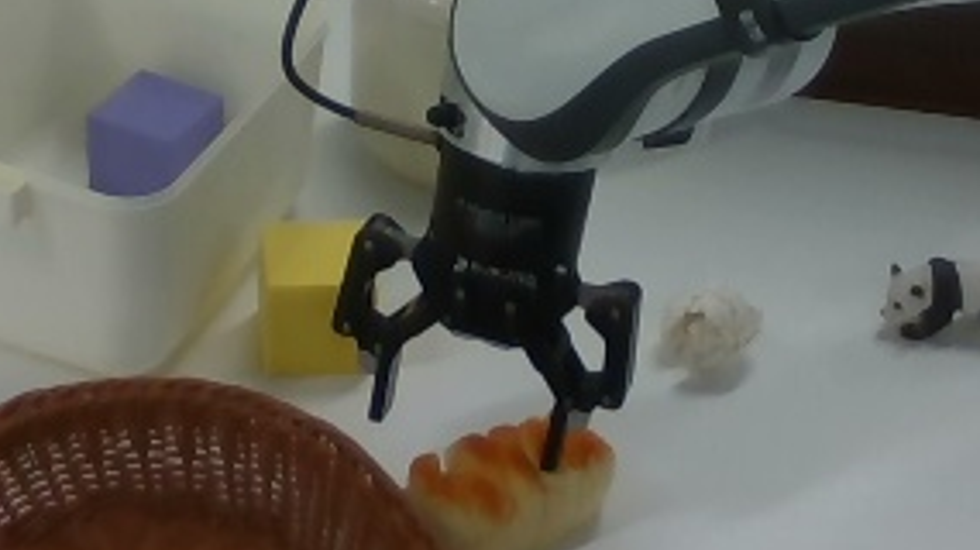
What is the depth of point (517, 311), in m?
0.998
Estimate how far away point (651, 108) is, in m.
0.809
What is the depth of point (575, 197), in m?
0.971
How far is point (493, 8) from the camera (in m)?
0.801
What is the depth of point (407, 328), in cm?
102.1
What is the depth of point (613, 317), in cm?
99.2
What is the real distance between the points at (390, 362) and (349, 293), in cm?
4.2
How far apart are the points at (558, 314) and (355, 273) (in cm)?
10.2
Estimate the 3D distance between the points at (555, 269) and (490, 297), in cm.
3.6
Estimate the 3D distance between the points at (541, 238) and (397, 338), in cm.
10.6
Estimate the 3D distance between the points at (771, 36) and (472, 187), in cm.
25.2
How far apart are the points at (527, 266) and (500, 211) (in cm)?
3.1
